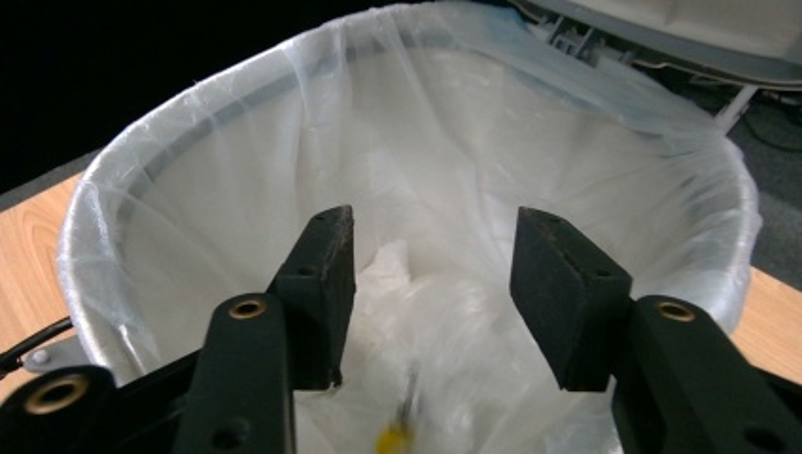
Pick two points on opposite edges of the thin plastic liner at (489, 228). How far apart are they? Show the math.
True span: about 20.4 cm
Edge pixels: (65, 228), (757, 228)
Apparent span = 757 - 65 = 692 px
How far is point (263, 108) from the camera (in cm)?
18.6
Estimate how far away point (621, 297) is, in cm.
7.4
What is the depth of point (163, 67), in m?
0.834
